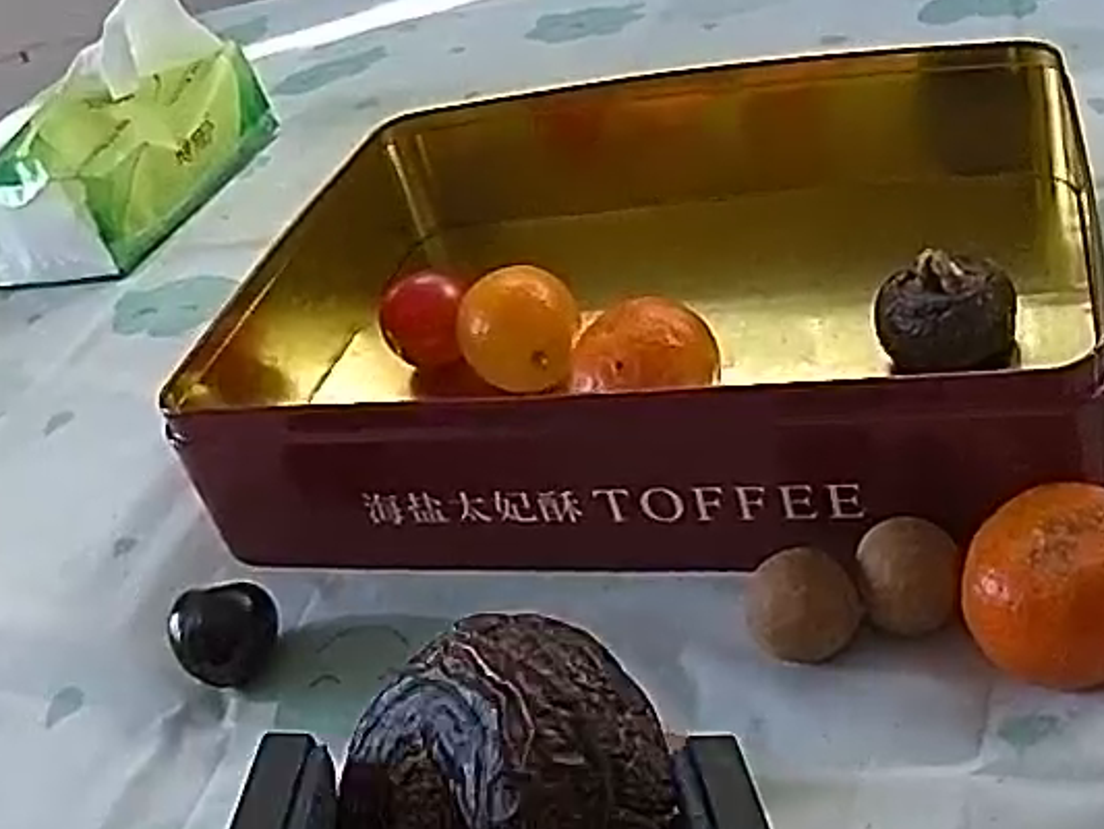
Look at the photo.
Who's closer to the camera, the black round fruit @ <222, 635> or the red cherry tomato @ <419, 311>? the black round fruit
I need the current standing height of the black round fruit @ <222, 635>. 0.019 metres
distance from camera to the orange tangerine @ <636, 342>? 0.314 metres
